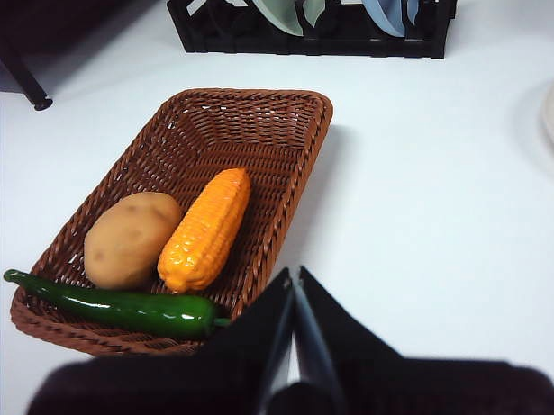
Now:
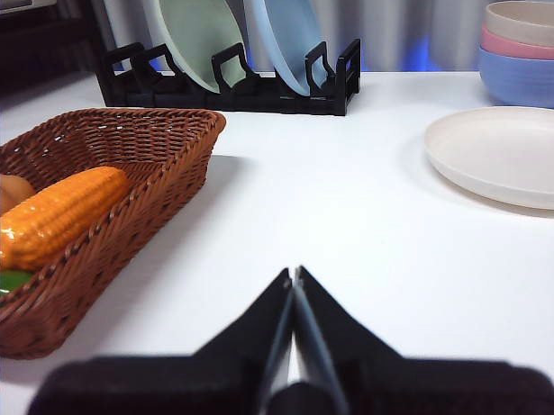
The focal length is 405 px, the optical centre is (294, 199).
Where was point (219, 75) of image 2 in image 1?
[302, 16]
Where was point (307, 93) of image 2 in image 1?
[401, 34]
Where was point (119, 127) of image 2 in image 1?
[223, 107]
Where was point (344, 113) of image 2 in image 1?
[442, 55]
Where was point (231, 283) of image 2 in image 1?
[363, 287]
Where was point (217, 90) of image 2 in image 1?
[300, 33]
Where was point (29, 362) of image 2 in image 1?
hidden
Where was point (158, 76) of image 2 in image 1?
[230, 6]
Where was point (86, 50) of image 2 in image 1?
out of view
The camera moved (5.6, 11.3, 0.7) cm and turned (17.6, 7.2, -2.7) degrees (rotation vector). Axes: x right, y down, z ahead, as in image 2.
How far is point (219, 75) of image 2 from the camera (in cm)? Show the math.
Same point in image 1: (302, 16)
Lens distortion: small
Without the rotation = (302, 16) rotated by (-17.6, -7.2, 2.7) degrees = (257, 150)
Shift in y = 150 − 75 = 75 px
Pixels from centre = 150 − 199 = -49 px
Depth = (focal length × move down − pixels from centre × move ahead) ÷ shift = (405 × 11.3 − (-49) × 0.7) ÷ 75 = (4576.5 − (-34.3)) ÷ 75 = 4610.8 ÷ 75 = 61.5 cm
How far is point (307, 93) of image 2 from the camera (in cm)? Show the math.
Same point in image 1: (401, 34)
Lens distortion: small
Without the rotation = (401, 34) rotated by (-17.6, -7.2, 2.7) degrees = (346, 172)
Shift in y = 172 − 93 = 79 px
Pixels from centre = 172 − 199 = -27 px
Depth = (focal length × move down − pixels from centre × move ahead) ÷ shift = (405 × 11.3 − (-27) × 0.7) ÷ 79 = (4576.5 − (-18.9)) ÷ 79 = 4595.4 ÷ 79 = 58.2 cm
